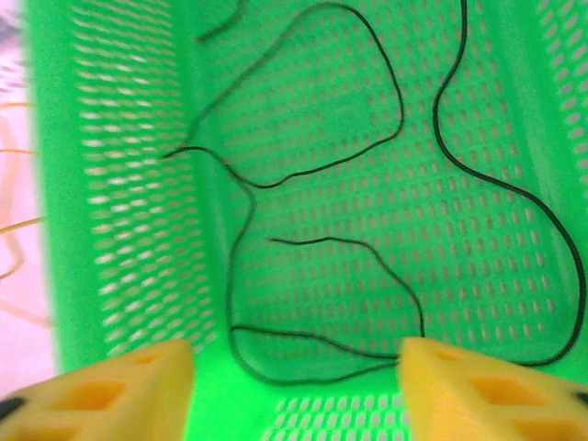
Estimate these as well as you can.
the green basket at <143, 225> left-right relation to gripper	left
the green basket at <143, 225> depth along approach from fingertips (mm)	106
